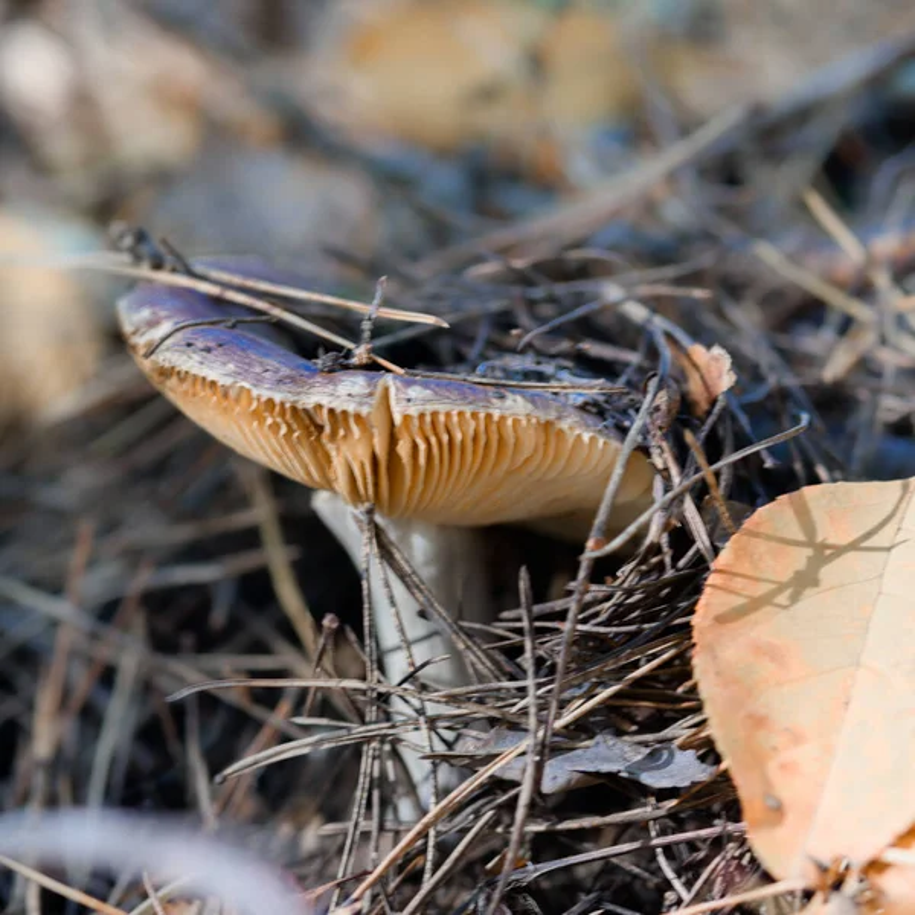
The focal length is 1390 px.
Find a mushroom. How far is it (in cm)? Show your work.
Pixel: (389, 456)
Opposite edges: (124, 328), (622, 525)
Size in the image = √((622 − 124)² + (525 − 328)²) = 536 px
Real size ≈ 6.8 cm
Depth = focal length × real size ÷ size in the image = 1390 × 6.8 ÷ 536 = 17.6 cm
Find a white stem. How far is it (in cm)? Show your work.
Pixel: (424, 638)
Opposite edges: (406, 522), (446, 787)
Size in the image = √((446 − 406)² + (787 − 522)²) = 268 px
Real size ≈ 3.8 cm
Depth = focal length × real size ÷ size in the image = 1390 × 3.8 ÷ 268 = 19.7 cm
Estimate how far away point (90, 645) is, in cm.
24.1
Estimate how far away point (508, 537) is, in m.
0.212
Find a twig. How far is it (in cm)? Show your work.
Pixel: (532, 757)
Opposite edges: (493, 912), (526, 571)
Size in the image = √((526 − 493)² + (912 − 571)²) = 343 px
Real size ≈ 4.0 cm
Depth = focal length × real size ÷ size in the image = 1390 × 4.0 ÷ 343 = 16.2 cm
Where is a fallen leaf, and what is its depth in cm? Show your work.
Pixel: (589, 761)
Opposite edges: (449, 755), (714, 770)
Size in the image = √((714 − 449)² + (770 − 755)²) = 265 px
Real size ≈ 3.3 cm
Depth = focal length × real size ÷ size in the image = 1390 × 3.3 ÷ 265 = 17.3 cm
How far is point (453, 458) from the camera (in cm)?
17.4
